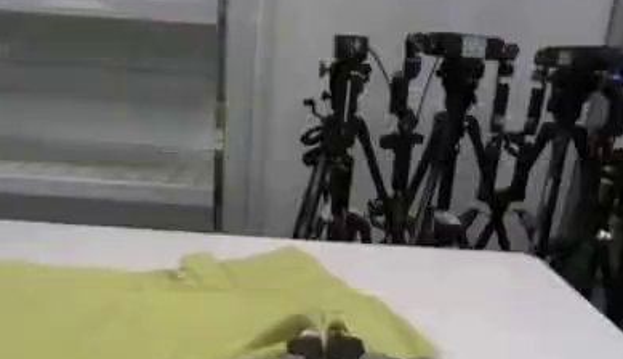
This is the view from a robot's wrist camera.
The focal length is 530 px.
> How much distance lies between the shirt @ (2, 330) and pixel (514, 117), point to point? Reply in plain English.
Around 1.383 metres.
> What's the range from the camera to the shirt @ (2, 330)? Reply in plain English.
The depth is 0.405 metres.
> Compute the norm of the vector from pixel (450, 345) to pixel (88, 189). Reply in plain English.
I'd say 0.908 metres.
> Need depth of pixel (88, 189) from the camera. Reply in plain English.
1.119 metres.
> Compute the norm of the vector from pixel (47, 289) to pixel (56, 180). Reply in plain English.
Approximately 0.695 metres.
